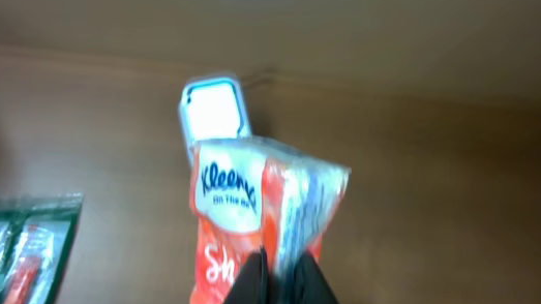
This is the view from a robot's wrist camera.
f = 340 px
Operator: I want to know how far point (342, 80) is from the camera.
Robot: 61.2 centimeters
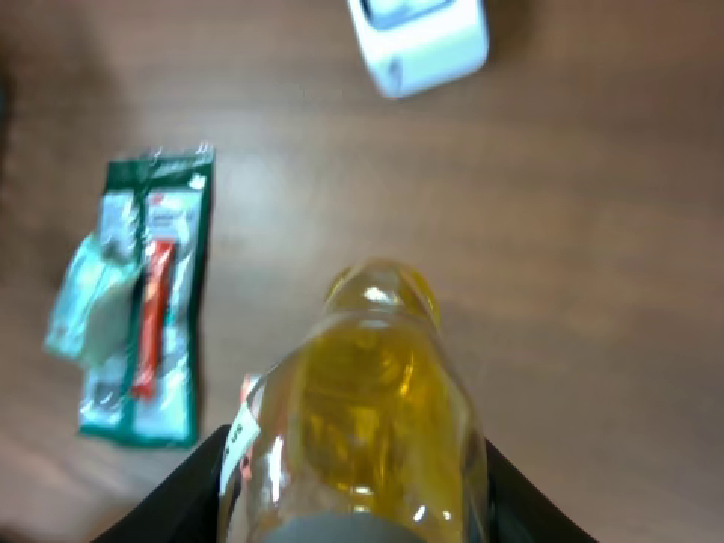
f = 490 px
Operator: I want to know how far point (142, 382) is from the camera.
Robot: 46.2 centimeters
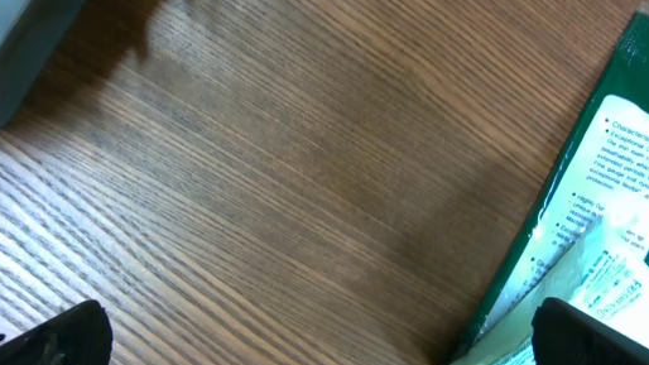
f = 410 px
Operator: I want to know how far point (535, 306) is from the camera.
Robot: 17.5 centimeters
